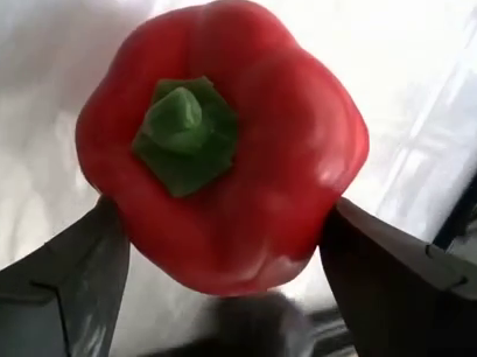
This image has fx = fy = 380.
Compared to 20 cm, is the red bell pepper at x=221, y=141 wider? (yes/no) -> No
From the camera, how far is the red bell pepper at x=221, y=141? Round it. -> 9 cm
